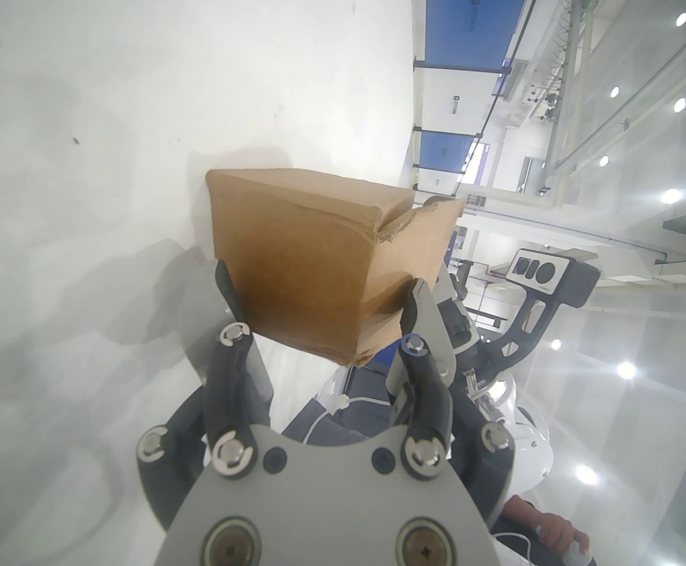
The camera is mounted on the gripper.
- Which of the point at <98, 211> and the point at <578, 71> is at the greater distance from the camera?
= point at <578, 71>
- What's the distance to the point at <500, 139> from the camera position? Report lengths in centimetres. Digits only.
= 527.1
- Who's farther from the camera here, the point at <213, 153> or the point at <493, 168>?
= point at <493, 168>
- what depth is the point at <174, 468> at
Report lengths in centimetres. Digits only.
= 6.1
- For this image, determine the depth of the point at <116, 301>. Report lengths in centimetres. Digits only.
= 8.9
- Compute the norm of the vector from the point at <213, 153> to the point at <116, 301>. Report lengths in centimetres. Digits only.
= 7.2
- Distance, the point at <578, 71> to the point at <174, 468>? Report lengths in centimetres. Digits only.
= 689.2
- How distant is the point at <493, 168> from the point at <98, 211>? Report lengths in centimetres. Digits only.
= 690.5
